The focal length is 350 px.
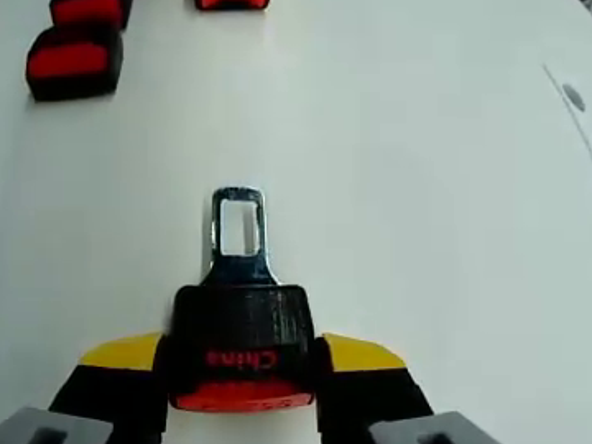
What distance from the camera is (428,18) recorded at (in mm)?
263

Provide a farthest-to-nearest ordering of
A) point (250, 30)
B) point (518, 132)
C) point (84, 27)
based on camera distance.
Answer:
point (518, 132)
point (250, 30)
point (84, 27)

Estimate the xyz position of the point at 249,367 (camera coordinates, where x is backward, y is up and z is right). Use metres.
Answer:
(-0.110, -0.049, -0.014)

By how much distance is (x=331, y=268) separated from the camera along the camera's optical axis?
162 mm

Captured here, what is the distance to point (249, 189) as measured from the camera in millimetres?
158

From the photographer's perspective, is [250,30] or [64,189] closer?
[64,189]

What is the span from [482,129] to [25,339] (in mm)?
301

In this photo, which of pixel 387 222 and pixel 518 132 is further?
pixel 518 132

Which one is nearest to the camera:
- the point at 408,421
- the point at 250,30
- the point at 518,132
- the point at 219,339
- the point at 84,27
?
the point at 408,421

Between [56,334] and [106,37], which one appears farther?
[106,37]

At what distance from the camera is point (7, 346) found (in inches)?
4.38

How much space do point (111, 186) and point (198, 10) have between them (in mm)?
144

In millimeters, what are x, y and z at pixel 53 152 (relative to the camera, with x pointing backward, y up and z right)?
(-146, 33, -124)

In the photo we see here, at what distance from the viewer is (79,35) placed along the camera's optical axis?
13.6 cm

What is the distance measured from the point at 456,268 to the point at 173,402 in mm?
152

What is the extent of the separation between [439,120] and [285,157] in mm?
115

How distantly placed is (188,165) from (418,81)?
0.17 m

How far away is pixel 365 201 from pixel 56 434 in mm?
163

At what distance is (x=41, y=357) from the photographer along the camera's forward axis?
11.5 cm

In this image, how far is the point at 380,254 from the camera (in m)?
0.17

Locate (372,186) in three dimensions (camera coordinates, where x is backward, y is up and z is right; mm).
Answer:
(-183, 18, 41)

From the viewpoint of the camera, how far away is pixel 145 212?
0.490 ft

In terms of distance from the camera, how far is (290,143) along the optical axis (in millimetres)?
180
